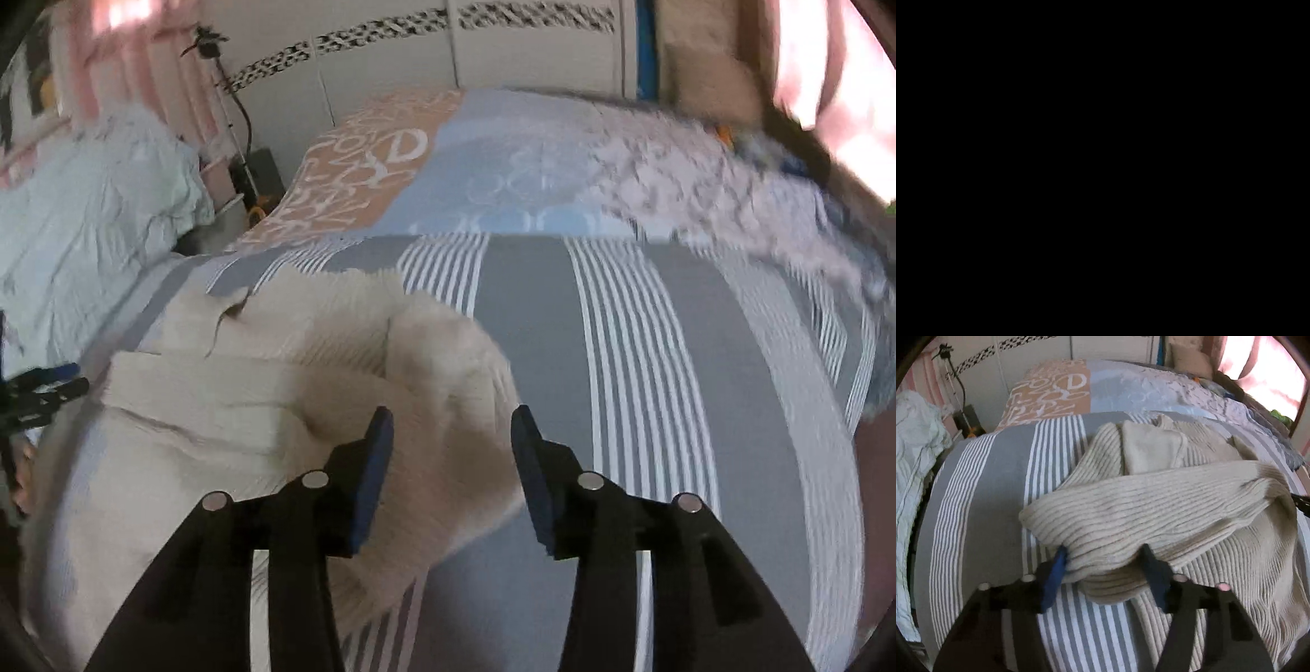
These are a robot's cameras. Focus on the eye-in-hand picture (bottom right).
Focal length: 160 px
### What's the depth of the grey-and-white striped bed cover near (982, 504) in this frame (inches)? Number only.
6.5

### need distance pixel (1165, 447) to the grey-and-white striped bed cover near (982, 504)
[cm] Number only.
24.1

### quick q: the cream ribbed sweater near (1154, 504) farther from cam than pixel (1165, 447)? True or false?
false

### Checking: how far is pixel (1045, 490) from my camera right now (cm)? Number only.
17.6

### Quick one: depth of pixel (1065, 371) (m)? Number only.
0.846

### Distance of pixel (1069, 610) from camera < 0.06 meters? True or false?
false

